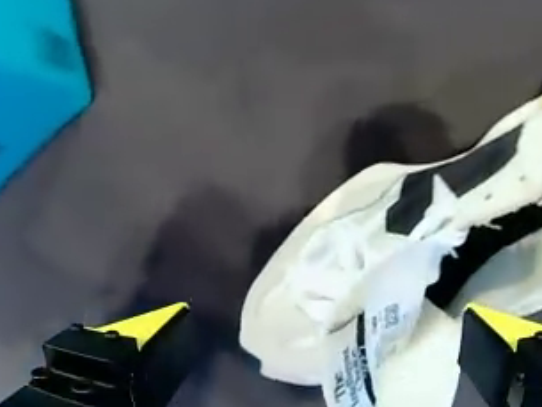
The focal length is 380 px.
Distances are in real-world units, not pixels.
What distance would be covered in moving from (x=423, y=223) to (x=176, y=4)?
9.62 inches

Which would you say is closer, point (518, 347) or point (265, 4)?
point (518, 347)

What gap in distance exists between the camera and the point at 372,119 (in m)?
0.237

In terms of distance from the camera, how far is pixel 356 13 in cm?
23.3

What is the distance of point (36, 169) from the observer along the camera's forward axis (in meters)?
0.309

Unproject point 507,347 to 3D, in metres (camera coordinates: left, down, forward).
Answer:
(-0.054, 0.036, 0.072)

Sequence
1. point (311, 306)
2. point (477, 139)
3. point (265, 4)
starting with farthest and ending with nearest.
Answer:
point (265, 4)
point (477, 139)
point (311, 306)

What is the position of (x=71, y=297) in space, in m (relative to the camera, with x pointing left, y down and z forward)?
(0.188, 0.090, 0.309)

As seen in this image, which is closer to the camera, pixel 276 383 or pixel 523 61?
pixel 523 61

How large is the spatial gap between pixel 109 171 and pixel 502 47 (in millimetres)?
314

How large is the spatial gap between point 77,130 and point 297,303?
237mm

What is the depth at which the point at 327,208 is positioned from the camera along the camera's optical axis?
23.6 cm

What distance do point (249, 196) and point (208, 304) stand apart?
0.292 ft

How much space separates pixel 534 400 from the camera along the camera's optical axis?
0.186ft

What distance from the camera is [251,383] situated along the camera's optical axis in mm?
273

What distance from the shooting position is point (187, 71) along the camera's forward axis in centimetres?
26.5

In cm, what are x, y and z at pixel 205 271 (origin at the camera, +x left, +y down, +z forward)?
(4.9, 5.0, 27.4)

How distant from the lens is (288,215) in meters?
0.256

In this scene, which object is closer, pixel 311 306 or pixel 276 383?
pixel 311 306

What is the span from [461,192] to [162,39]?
0.241 m

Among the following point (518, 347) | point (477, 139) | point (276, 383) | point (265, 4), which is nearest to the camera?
point (518, 347)

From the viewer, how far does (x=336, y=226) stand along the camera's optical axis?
190 millimetres

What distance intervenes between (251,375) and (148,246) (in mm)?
127
